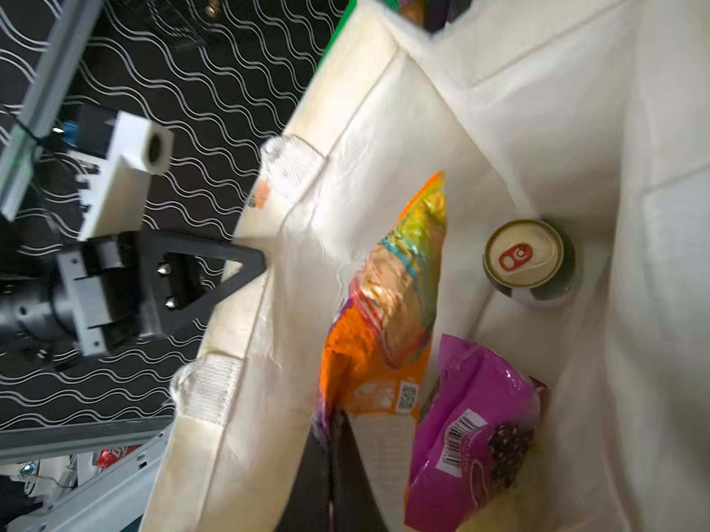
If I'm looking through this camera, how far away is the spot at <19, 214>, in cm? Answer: 36.7 centimetres
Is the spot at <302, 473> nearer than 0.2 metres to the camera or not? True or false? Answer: True
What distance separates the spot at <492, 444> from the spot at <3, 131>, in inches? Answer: 24.0 inches
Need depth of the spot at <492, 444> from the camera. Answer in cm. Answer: 23.3 centimetres
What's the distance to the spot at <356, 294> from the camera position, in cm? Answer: 9.7 centimetres
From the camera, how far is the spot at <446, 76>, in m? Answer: 0.151 metres
